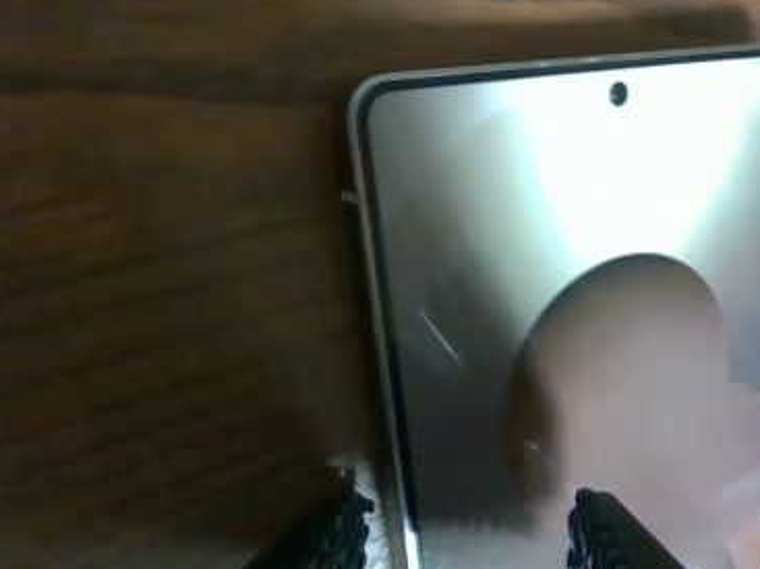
Operator: Should the hand be moved left or right to match up with the phone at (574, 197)?
Robot: Right, as far as I can tell.
Operator: Tell me whether the hand should shift up or down, as the wrist camera sees it, to point at the phone.
Robot: Up, as the camera sees it.
